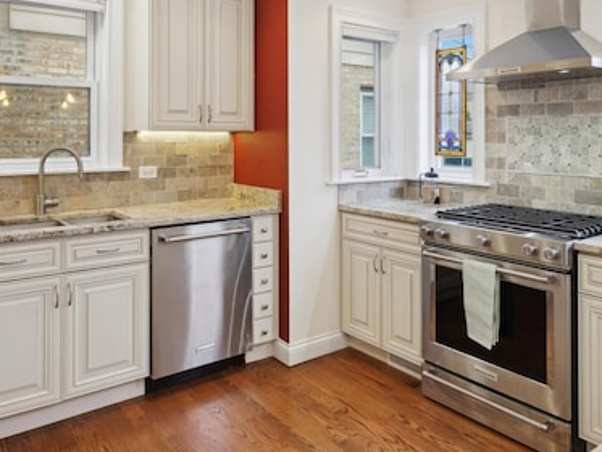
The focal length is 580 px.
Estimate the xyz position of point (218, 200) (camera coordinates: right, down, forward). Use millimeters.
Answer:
(-559, -174, 3932)

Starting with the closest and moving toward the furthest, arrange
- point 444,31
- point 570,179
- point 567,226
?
point 567,226 < point 570,179 < point 444,31

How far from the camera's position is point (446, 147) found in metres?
4.08

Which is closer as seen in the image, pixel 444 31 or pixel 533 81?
pixel 533 81

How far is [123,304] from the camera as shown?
3.07 metres

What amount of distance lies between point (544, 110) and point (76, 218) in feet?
9.09

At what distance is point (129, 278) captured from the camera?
121 inches

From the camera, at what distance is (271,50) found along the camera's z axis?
357 cm

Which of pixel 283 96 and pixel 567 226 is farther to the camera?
pixel 283 96

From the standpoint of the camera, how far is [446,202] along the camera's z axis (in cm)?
390

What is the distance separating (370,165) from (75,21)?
85.6 inches

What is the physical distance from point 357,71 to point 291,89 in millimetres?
806

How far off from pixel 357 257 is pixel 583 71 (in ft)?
5.50

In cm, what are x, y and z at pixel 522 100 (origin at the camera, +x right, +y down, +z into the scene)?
(134, -76, 347)

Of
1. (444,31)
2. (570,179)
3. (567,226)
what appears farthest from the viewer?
(444,31)

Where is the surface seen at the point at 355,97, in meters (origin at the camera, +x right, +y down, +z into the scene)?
(0.39, -0.92, 4.07)

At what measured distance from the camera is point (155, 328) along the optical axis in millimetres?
3189

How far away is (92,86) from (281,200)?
134 cm

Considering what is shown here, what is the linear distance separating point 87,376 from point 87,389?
65 millimetres

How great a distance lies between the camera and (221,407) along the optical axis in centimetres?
309

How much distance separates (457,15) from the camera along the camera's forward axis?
149 inches

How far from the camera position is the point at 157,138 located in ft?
12.3

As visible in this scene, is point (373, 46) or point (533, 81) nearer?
point (533, 81)
